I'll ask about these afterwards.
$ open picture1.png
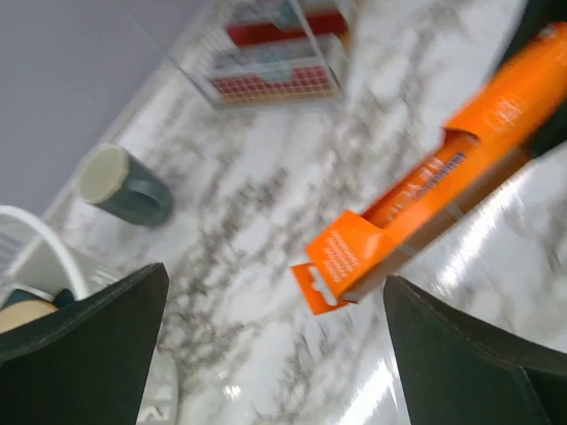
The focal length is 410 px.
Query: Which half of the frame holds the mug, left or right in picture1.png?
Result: Left.
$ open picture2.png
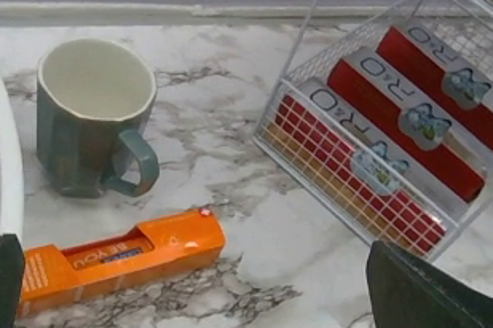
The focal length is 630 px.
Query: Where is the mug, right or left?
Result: Left.
